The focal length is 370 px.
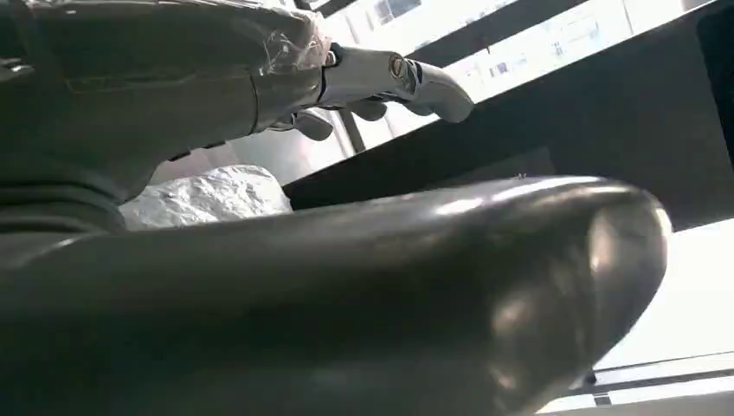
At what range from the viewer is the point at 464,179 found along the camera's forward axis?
12.64 inches

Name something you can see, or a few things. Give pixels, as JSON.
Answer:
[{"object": "parcel", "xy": [208, 195]}]
